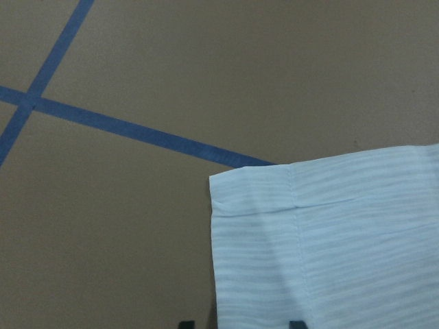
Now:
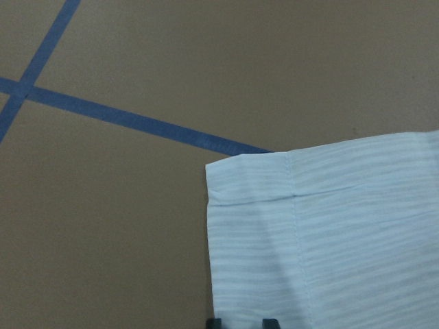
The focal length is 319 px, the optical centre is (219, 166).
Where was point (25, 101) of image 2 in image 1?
[33, 112]
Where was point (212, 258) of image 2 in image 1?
[216, 267]
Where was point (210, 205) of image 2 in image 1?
[214, 216]
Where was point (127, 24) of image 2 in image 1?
[133, 37]
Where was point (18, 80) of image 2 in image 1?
[25, 91]
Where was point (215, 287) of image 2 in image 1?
[219, 296]
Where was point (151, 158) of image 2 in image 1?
[156, 169]
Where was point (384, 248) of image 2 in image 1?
[384, 260]
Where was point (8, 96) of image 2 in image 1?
[16, 107]
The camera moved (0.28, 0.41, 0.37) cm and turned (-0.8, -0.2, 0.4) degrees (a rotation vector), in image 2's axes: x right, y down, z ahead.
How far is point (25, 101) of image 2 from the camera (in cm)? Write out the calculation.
In image 1: (33, 112)
Lens distortion: small
With the camera's turn undone = (33, 112) rotated by (0.8, 0.2, -0.4) degrees = (34, 109)
Shift in x = 34 - 25 = 9 px, too small to triangulate
Depth by eye ≈ 19.7 cm
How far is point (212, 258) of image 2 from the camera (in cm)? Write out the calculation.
In image 1: (216, 267)
Lens distortion: small
With the camera's turn undone = (216, 267) rotated by (0.8, 0.2, -0.4) degrees = (218, 262)
Shift in x = 218 - 212 = 6 px, too small to triangulate
Depth by eye ≈ 16.7 cm
